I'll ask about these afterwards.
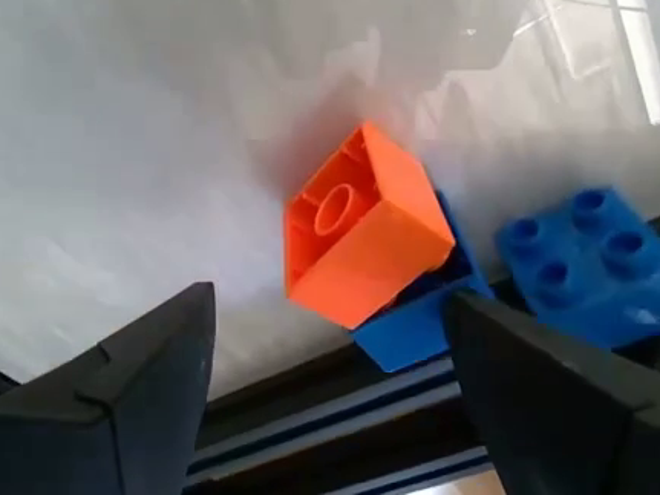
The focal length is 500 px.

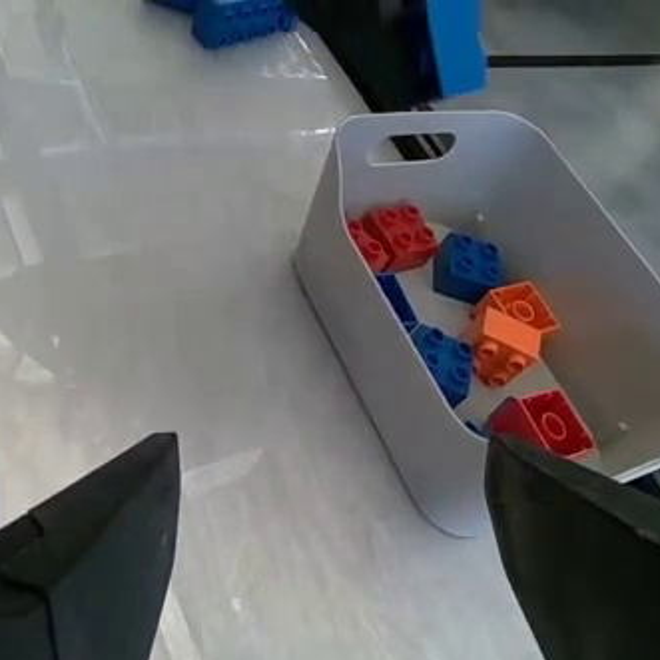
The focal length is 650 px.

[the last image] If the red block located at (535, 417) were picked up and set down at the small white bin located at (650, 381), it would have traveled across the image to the right.
